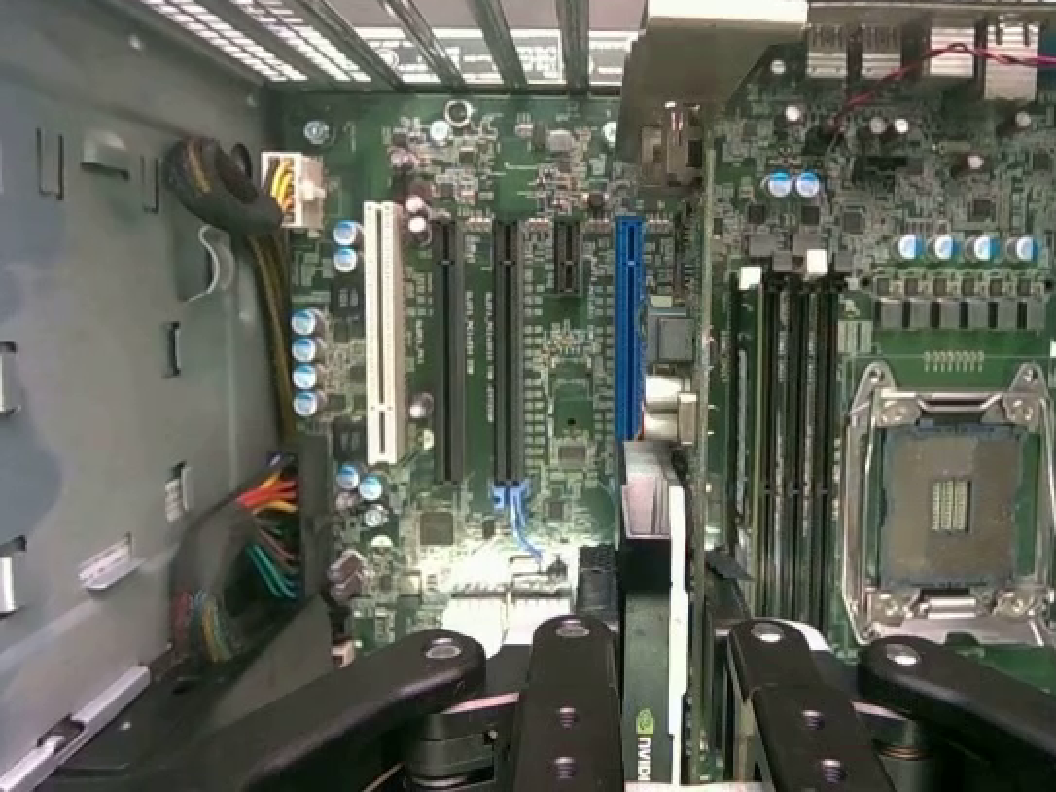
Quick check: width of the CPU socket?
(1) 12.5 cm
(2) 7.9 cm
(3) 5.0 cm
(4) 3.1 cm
(2)
